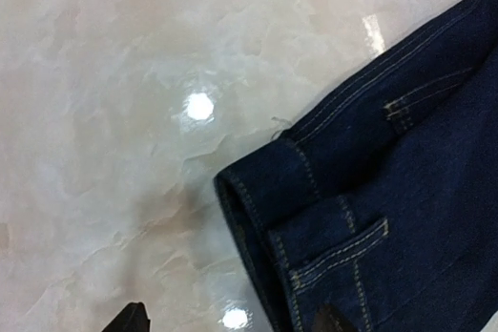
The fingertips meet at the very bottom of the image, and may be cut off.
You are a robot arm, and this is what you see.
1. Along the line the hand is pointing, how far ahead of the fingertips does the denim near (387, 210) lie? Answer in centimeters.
Approx. 6.6 centimeters.
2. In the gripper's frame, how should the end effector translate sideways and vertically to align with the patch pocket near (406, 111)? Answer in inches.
Move 4.3 inches right and 1.4 inches up.
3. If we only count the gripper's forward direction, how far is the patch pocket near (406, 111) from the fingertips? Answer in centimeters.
11.4 centimeters more.
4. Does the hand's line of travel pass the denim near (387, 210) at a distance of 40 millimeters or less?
No
